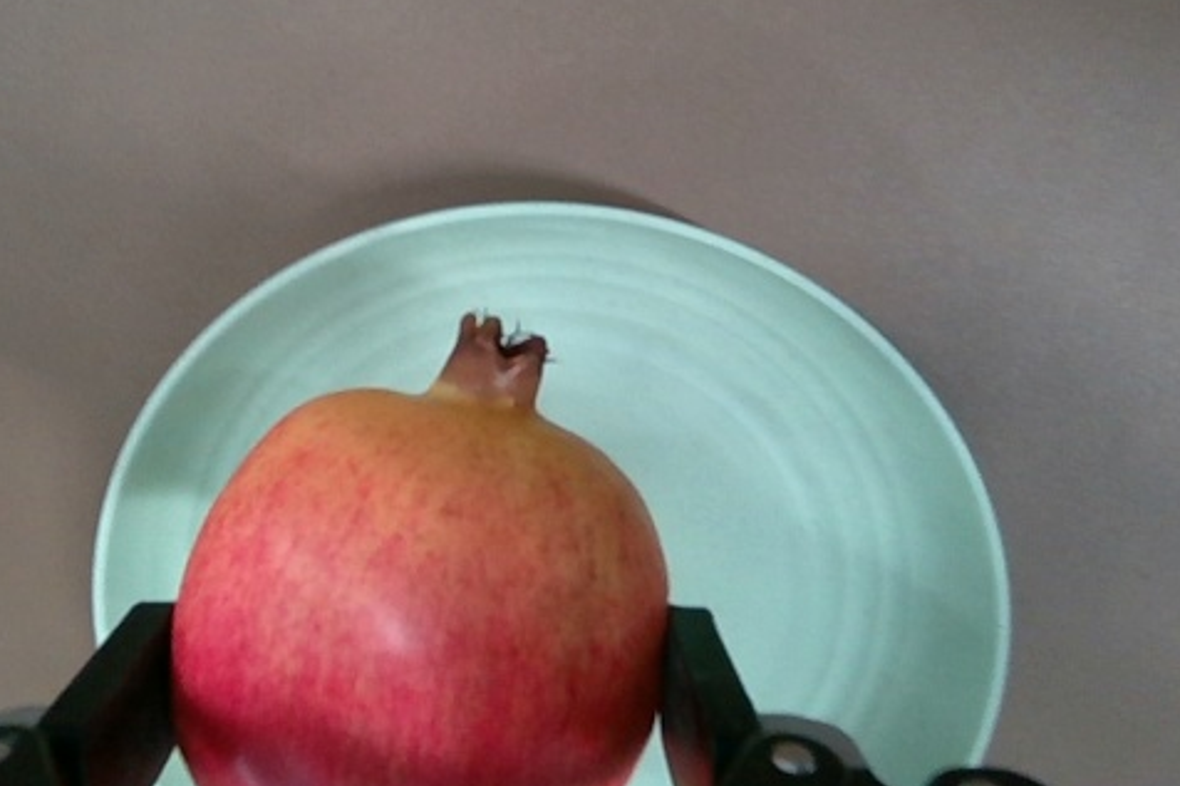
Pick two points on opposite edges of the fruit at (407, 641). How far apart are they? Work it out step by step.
Physical span ≈ 7.3 cm
Endpoints: (187, 762), (646, 511)
Span in pixels = √((646 − 187)² + (762 − 511)²) = 523 px
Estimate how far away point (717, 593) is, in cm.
24.9
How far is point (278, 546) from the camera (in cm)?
12.6
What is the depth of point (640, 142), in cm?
23.0
